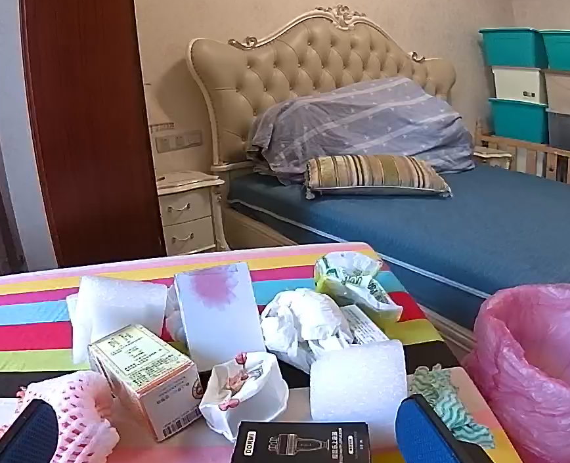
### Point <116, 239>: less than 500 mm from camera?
no

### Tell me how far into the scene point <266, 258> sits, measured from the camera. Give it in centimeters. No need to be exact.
The camera is 62 cm from point <266, 258>.

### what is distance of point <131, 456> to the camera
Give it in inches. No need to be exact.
10 in, roughly.

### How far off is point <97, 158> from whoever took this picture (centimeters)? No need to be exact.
Close to 86 cm.

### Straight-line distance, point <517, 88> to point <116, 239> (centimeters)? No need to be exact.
Approximately 342 cm.

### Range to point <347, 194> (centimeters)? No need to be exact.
Point <347, 194> sits about 154 cm away.

